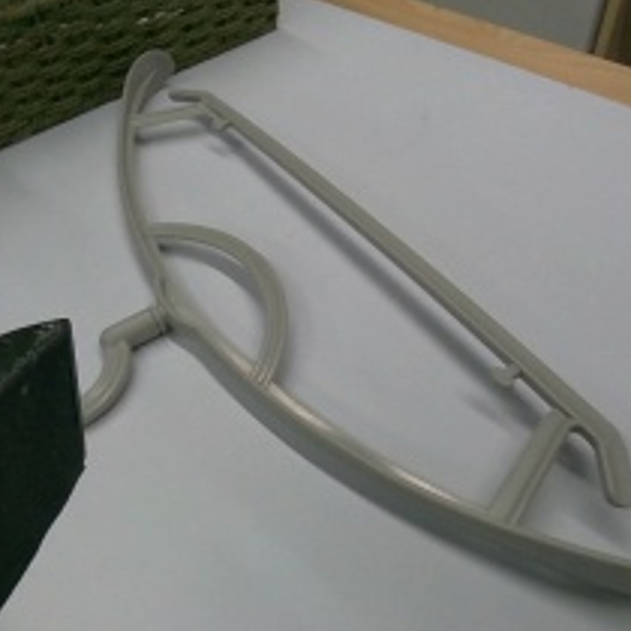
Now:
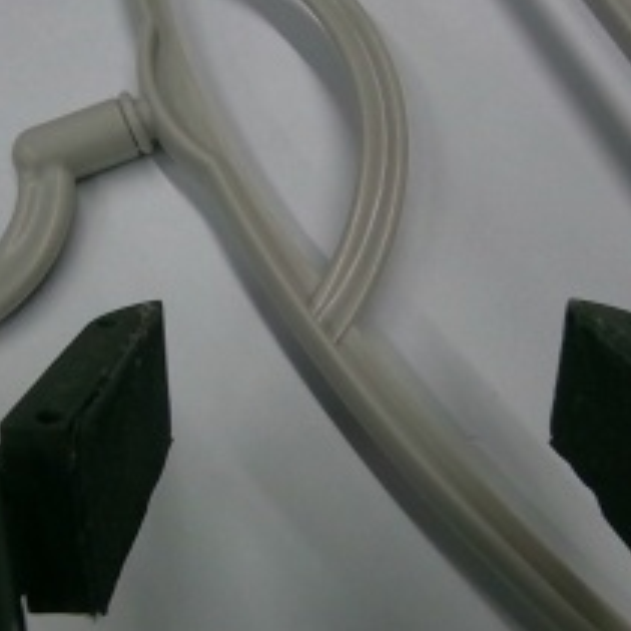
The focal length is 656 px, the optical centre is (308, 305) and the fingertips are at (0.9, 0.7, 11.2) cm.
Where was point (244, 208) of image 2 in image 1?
[214, 344]
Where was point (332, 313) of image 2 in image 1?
[262, 379]
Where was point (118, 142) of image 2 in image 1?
[151, 327]
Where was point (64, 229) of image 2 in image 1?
[127, 373]
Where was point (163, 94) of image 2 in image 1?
[169, 301]
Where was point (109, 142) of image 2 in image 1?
[146, 327]
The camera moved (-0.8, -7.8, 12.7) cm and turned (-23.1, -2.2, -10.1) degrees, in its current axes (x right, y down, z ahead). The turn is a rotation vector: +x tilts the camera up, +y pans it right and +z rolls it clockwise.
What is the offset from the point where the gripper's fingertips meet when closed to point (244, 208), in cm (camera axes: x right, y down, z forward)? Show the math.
Match in image 1: (214, 344)
Lens distortion: small
Corrected for the turn = (214, 344) rotated by (23.1, 2.2, 10.1) degrees = (253, 56)
Parallax in y = 56 - 208 = -152 px
Pixels from centre = 56 - 305 = -249 px
Depth = (focal length · move down - pixels from centre · move ahead) / parallax = (656 · (-7.8) - (-249) · 12.7) / (-152) = (-5116.8 - (-3162.3)) / (-152) = -1954.5 / (-152) = 12.9 cm
Right of the camera = (x - centre x) · depth / focal length = (244 - 308) · 12.9 / 656 = -1.3 cm
Down from the camera = (y - centre y) · depth / focal length = (208 - 305) · 12.9 / 656 = -1.9 cm
Offset = (right, down, depth) - fingertips = (-1.3, -1.9, 12.9) - (0.9, 0.7, 11.2) = (-2.2, -2.6, 1.7) cm
Between the fingers? no
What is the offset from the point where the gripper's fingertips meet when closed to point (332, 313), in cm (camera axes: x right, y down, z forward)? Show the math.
Match in image 1: (262, 379)
Lens distortion: small
Corrected for the turn = (262, 379) rotated by (23.1, 2.2, 10.1) degrees = (298, 103)
Parallax in y = 103 - 313 = -210 px
Pixels from centre = 103 - 305 = -202 px
Depth = (focal length · move down - pixels from centre · move ahead) / parallax = (656 · (-7.8) - (-202) · 12.7) / (-210) = (-5116.8 - (-2565.4)) / (-210) = -2551.4 / (-210) = 12.1 cm
Right of the camera = (x - centre x) · depth / focal length = (332 - 308) · 12.1 / 656 = 0.4 cm
Down from the camera = (y - centre y) · depth / focal length = (313 - 305) · 12.1 / 656 = 0.1 cm
Offset = (right, down, depth) - fingertips = (0.4, 0.1, 12.1) - (0.9, 0.7, 11.2) = (-0.5, -0.6, 0.9) cm
Between the fingers? maybe
